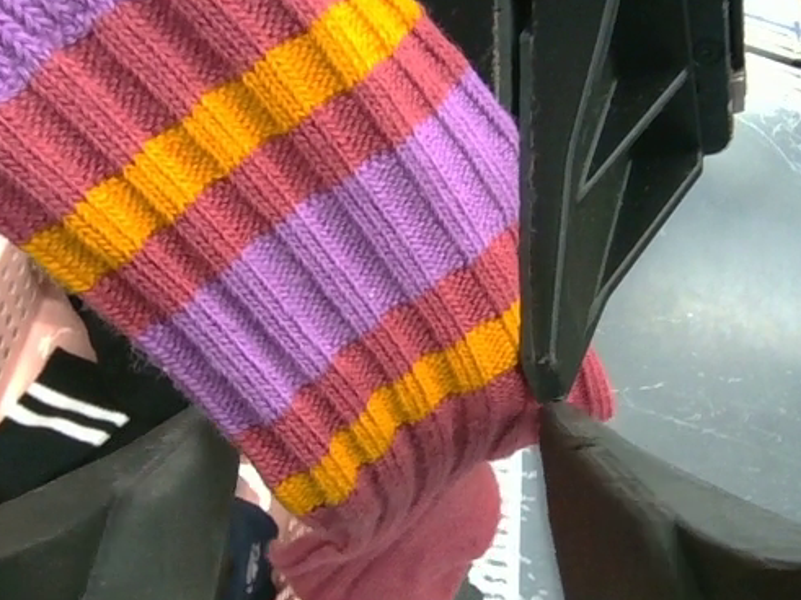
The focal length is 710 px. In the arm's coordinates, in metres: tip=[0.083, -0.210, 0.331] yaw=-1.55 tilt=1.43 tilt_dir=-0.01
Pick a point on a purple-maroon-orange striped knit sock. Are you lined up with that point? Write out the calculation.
Purple-maroon-orange striped knit sock: pixel (185, 97)
Spot straight below the gripper: (387, 406)
Gap right in the picture ≈ -0.045 m
Gap up in the picture ≈ 0.017 m
Picture right, in the arm's axes = (cos(yaw), sin(yaw)) = (cos(-1.55), sin(-1.55)) = (0.021, -1.000)
Picture up, in the arm's axes = (-sin(yaw), cos(yaw)) = (1.000, 0.021)
Move = gap right × picture right + gap up × picture up = -0.045 × (0.021, -1.000) + 0.017 × (1.000, 0.021) = (0.016, 0.045) m
Goal = tip + move = (0.083, -0.210) + (0.016, 0.045) = (0.099, -0.165) m
Distance to move = √(0.016² + 0.045²) = 0.048 m
Lined up (within 0.02 m)? 0.048 ≥ 0.02, so no
